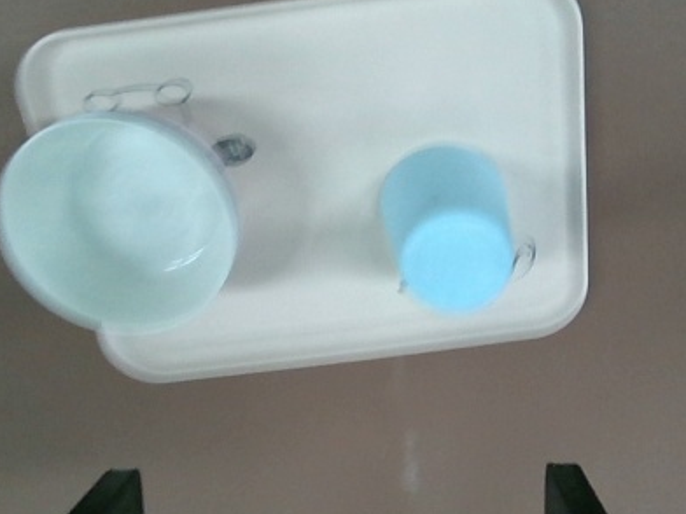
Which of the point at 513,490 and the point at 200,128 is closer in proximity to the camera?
the point at 200,128

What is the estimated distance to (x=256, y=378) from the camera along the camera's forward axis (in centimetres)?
45.8

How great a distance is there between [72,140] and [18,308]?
0.448 feet

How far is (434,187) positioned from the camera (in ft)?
1.13

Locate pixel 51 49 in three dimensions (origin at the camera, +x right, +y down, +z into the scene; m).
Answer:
(-0.157, -0.112, 0.371)

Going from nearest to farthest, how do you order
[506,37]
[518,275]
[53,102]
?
[506,37] < [53,102] < [518,275]

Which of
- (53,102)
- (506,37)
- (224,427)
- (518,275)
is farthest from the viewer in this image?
(224,427)

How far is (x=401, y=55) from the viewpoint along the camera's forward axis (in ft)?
1.19

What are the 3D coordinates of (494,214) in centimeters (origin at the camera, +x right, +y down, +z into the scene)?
(7.4, -2.1, 32.6)

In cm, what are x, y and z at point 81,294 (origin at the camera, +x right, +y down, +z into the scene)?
(-14.3, 2.0, 38.3)

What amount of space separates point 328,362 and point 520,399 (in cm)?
13.4

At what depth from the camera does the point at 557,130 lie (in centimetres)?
37.6

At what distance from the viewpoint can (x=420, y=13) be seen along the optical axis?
353mm

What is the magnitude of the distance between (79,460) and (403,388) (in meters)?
0.23

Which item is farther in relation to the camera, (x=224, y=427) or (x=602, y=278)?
(x=224, y=427)

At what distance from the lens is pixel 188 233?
0.40m

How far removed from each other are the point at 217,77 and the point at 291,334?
16.7 cm

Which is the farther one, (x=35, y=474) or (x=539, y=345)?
(x=35, y=474)

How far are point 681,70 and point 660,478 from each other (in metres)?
0.29

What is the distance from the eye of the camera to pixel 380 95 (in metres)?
0.37

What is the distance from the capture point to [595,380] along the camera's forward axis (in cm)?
45.0

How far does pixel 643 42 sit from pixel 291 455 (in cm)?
35.0

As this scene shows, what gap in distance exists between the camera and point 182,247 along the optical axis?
0.40 m
